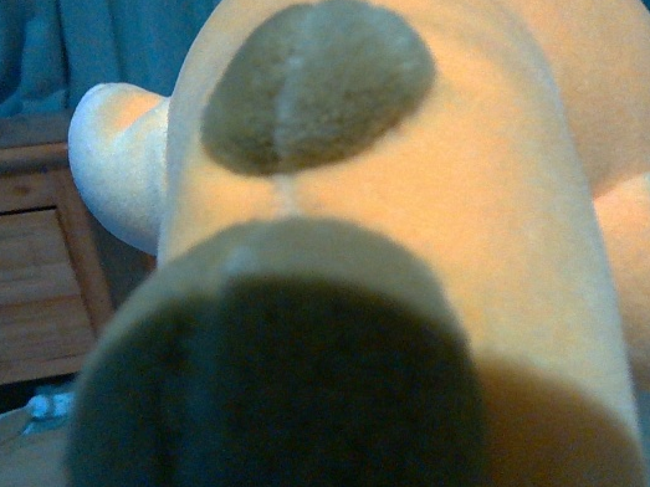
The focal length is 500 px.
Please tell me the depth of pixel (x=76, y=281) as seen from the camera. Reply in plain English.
The range from the camera to pixel (x=76, y=281) is 850 millimeters.
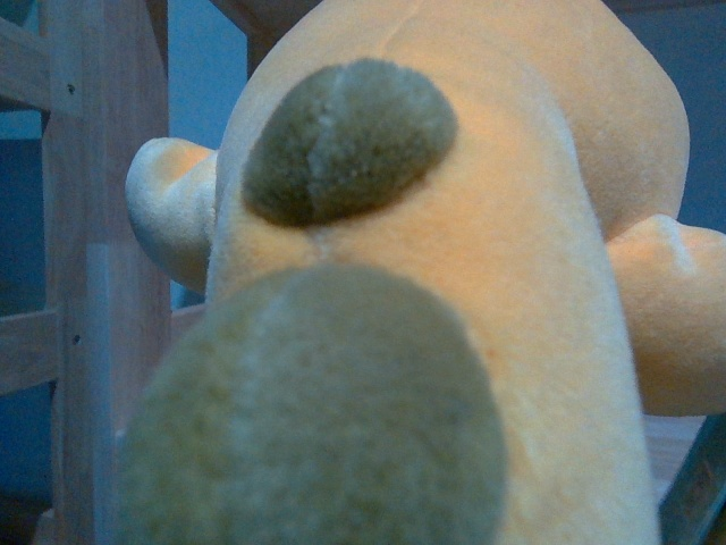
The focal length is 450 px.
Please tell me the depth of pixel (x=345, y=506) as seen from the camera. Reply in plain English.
The range from the camera to pixel (x=345, y=506) is 52 millimeters.
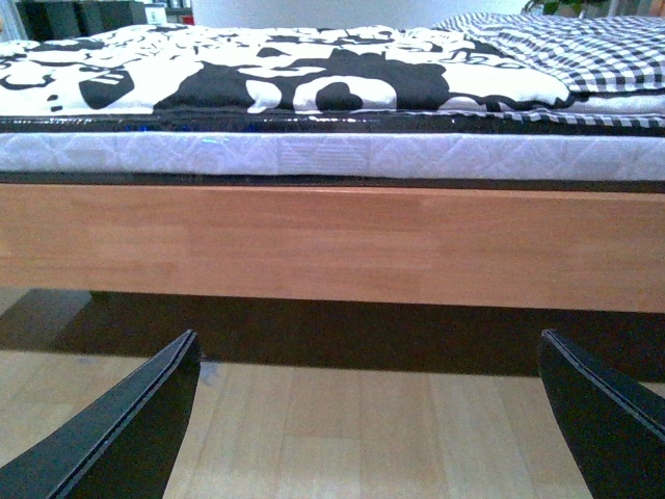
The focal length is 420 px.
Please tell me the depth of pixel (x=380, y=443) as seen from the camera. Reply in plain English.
The range from the camera to pixel (x=380, y=443) is 653 millimeters.
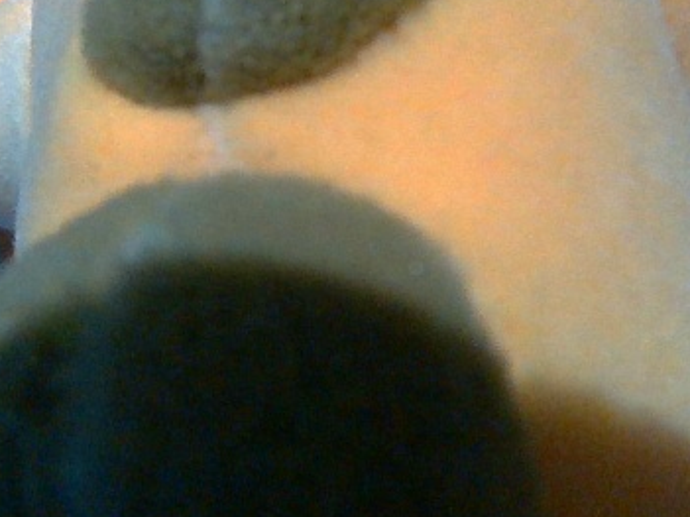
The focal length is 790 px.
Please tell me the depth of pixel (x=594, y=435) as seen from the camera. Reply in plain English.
The range from the camera to pixel (x=594, y=435) is 78 millimeters.
